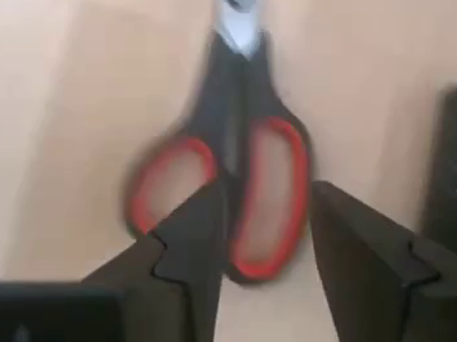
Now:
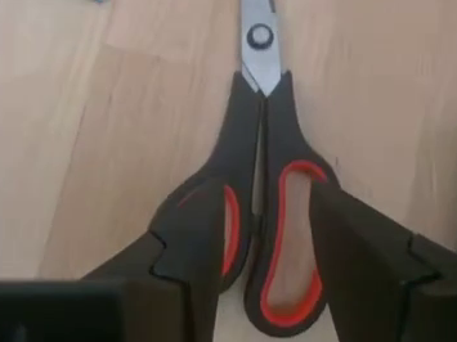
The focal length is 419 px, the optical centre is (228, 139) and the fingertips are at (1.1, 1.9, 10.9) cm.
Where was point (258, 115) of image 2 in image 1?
[236, 75]
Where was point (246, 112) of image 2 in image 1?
[223, 70]
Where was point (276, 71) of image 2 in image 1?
[254, 32]
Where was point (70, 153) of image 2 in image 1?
[46, 106]
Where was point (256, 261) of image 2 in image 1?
[231, 217]
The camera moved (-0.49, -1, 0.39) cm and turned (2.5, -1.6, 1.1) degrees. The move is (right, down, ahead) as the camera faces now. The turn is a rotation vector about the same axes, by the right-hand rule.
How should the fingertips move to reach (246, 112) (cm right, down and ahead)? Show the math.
In image 1: (223, 70)
Lens distortion: small
Without the rotation = (223, 70) rotated by (-2.5, 1.6, -1.1) degrees = (234, 89)
Shift in y = 89 - 112 = -23 px
Pixels from centre = 89 - 139 = -50 px
Depth = (focal length * move down - pixels from centre * move ahead) / shift = (419 * (-1) - (-50) * 0.39) / (-23) = (-419 - (-19.5)) / (-23) = -399.5 / (-23) = 17.4 cm
Right of the camera = (x - centre x) * depth / focal length = (246 - 228) * 17.4 / 419 = 0.7 cm
Down from the camera = (y - centre y) * depth / focal length = (112 - 139) * 17.4 / 419 = -1.1 cm
From the fingertips = (right, down, depth) - fingertips = (0.7, -1.1, 17.4) - (1.1, 1.9, 10.9) = (-0.4, -3.0, 6.5) cm
Would closing now pinch that exact spot? no
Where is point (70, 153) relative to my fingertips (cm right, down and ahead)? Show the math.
In image 1: (46, 106)
Lens distortion: small
Without the rotation = (46, 106) rotated by (-2.5, 1.6, -1.1) degrees = (60, 128)
Shift in y = 128 - 153 = -25 px
Pixels from centre = 128 - 139 = -11 px
Depth = (focal length * move down - pixels from centre * move ahead) / shift = (419 * (-1) - (-11) * 0.39) / (-25) = (-419 - (-4.29)) / (-25) = -414.71 / (-25) = 16.6 cm
Right of the camera = (x - centre x) * depth / focal length = (70 - 228) * 16.6 / 419 = -6.3 cm
Down from the camera = (y - centre y) * depth / focal length = (153 - 139) * 16.6 / 419 = 0.6 cm
From the fingertips = (right, down, depth) - fingertips = (-6.3, 0.6, 16.6) - (1.1, 1.9, 10.9) = (-7.4, -1.3, 5.7) cm
Would closing now pinch that exact spot? no
